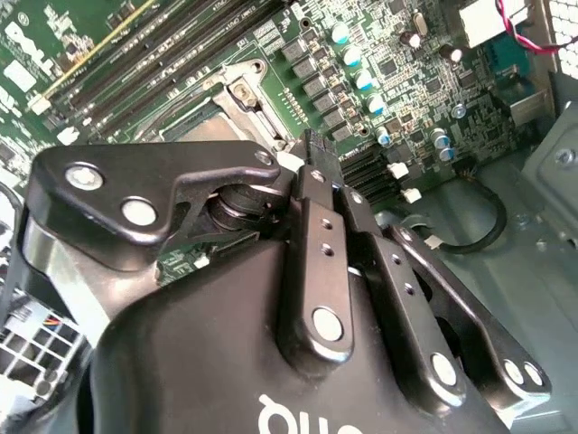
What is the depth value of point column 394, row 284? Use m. 0.088 m
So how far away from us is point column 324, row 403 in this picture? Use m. 0.061 m
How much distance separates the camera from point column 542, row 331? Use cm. 14.1 cm
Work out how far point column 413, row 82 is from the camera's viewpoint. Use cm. 19.1 cm
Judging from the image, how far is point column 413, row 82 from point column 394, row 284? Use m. 0.142 m
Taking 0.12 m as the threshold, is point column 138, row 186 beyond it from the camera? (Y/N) N
